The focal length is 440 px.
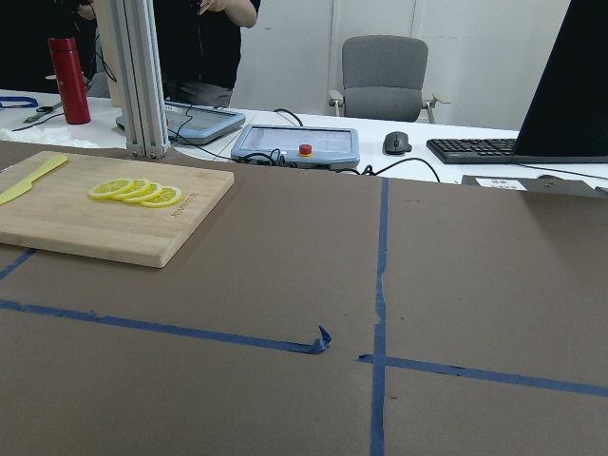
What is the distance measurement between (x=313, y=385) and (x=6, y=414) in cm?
22.9

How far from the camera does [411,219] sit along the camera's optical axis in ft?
1.960

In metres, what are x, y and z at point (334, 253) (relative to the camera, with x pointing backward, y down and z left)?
(-0.522, 0.032, -0.035)

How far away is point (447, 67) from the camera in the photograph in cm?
238.6

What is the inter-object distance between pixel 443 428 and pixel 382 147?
897 millimetres

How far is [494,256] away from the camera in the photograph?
52.8 centimetres

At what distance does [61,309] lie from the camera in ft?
1.380

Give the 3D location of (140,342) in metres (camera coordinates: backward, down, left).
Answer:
(-0.387, 0.102, 0.145)

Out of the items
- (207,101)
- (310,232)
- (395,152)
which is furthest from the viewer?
(207,101)

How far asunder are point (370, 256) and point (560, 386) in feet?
0.743

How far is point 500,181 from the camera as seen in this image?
808 mm

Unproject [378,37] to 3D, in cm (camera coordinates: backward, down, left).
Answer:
(-218.7, -94.1, -36.5)

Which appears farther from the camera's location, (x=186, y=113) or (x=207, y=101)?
(x=207, y=101)

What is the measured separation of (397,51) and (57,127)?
1.638 m

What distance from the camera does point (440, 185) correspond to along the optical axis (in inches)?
27.53

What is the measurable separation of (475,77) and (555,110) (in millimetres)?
1891

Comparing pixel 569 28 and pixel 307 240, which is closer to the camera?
pixel 307 240

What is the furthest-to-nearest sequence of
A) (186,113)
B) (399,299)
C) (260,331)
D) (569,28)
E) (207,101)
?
(207,101) > (186,113) > (569,28) > (399,299) > (260,331)

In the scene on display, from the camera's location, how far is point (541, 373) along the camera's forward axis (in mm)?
373

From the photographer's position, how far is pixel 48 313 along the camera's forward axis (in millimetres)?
414

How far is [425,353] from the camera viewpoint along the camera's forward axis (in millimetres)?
388

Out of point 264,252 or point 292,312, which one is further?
point 264,252

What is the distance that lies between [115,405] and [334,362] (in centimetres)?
17.5
